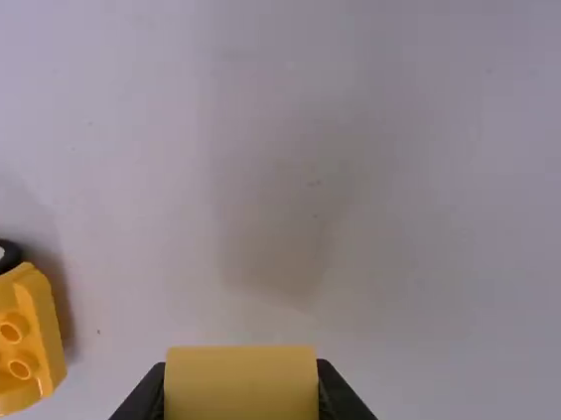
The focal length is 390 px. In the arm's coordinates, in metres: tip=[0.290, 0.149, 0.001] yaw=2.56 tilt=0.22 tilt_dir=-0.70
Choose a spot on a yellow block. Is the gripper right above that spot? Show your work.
Yellow block: at (241, 409)
Spot straight below the gripper: (247, 383)
Error right in the image ~ 0.003 m
Error up in the image ~ 0.009 m, after correcting for the viewing angle (in raw pixels, the point is below the landing spot)
Image right, in the arm's axes = (cos(yaw), sin(yaw)) = (cos(2.56), sin(2.56)) = (-0.836, 0.549)
Image up, in the arm's axes = (-sin(yaw), cos(yaw)) = (-0.549, -0.836)
Move = error right * image right + error up * image up = 0.003 * (-0.836, 0.549) + 0.009 * (-0.549, -0.836) = (-0.007, -0.006) m
Goal = tip + move = (0.290, 0.149) + (-0.007, -0.006) = (0.283, 0.143) m
Distance to move = sqrt((-0.007)**2 + (-0.006)**2) = 0.009 m
Lined up (within 0.02 m)? 0.009 < 0.02, so yes
